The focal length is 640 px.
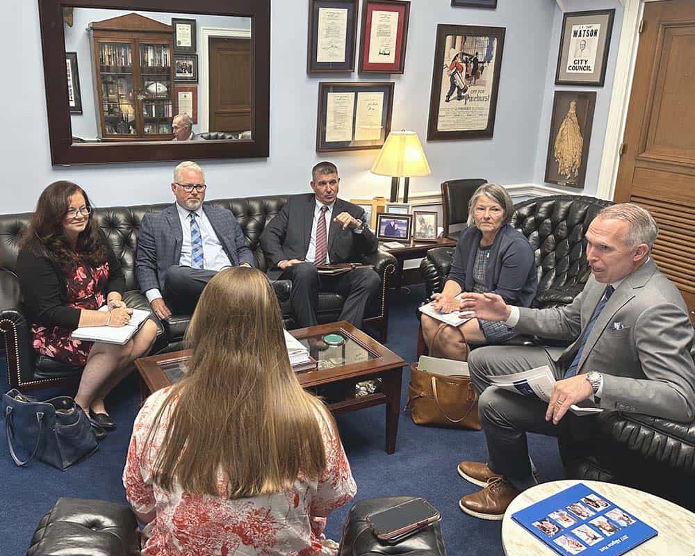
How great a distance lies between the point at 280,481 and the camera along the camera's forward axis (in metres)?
1.29

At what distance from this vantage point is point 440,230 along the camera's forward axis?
15.2 ft

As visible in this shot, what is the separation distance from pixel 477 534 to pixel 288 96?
2955 millimetres

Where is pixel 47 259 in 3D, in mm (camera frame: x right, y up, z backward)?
(-1375, 84, -2928)

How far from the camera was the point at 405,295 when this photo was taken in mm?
4941

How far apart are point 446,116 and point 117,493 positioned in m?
3.56

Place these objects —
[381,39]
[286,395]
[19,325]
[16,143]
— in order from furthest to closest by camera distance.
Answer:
1. [381,39]
2. [16,143]
3. [19,325]
4. [286,395]

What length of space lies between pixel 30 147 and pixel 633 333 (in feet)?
10.5

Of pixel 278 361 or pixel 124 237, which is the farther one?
pixel 124 237

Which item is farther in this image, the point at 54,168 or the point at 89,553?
the point at 54,168

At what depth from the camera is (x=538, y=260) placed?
13.6 ft

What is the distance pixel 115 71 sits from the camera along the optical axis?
12.1ft

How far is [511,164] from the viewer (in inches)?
213

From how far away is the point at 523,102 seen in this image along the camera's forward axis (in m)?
5.25

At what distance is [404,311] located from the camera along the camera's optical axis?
4.64 m

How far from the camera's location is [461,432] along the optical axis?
123 inches

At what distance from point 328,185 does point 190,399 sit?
9.28 ft

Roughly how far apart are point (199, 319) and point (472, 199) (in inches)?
93.6

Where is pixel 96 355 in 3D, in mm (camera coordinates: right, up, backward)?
(-1166, -360, -2965)

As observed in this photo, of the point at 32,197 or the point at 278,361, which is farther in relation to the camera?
the point at 32,197

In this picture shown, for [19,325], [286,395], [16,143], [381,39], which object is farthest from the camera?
[381,39]

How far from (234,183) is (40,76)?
1.28 metres

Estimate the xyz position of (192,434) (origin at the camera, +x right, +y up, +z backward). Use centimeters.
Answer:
(-31, -31, -127)
